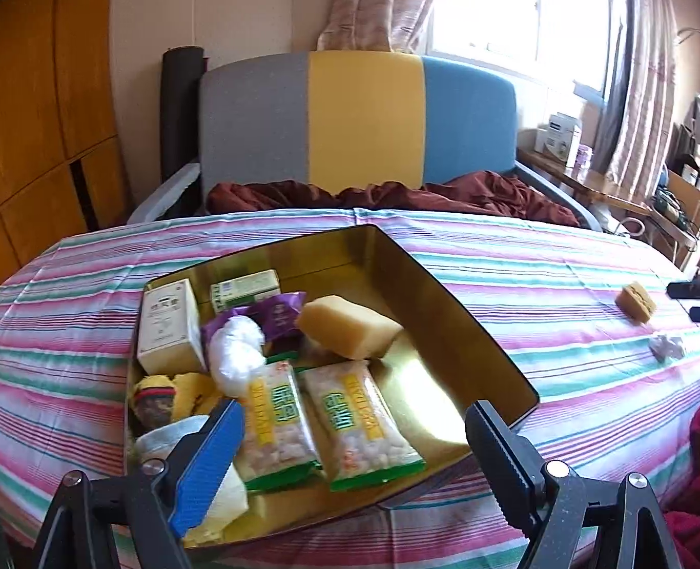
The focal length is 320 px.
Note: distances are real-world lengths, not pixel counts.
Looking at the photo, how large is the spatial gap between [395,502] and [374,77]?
1.086m

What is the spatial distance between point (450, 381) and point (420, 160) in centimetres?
90.1

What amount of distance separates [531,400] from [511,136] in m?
1.113

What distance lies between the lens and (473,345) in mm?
247

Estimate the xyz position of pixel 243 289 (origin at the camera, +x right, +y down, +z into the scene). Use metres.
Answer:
(-0.108, 0.004, 0.309)

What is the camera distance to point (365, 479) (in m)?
0.169

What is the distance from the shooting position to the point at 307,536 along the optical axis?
15.3 centimetres

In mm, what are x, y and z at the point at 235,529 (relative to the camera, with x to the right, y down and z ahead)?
(-78, 162, 153)

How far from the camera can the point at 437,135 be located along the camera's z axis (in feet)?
3.127

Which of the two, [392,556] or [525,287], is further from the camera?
[525,287]

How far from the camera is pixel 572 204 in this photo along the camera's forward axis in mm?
749

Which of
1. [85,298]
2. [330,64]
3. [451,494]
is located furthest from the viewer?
[330,64]

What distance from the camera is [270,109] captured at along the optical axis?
2.918 feet

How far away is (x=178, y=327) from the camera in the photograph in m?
0.238

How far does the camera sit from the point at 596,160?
1.263 meters

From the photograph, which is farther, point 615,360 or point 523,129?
point 523,129

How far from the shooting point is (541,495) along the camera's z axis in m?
0.055

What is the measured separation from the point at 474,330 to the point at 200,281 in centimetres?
28.4

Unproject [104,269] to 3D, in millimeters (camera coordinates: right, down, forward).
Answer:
(-412, -36, 412)

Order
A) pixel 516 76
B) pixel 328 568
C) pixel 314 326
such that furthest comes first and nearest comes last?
pixel 516 76, pixel 314 326, pixel 328 568

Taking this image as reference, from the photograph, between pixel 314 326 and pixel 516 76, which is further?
pixel 516 76

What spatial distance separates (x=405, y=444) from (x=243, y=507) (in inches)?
4.40

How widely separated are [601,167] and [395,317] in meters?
1.808
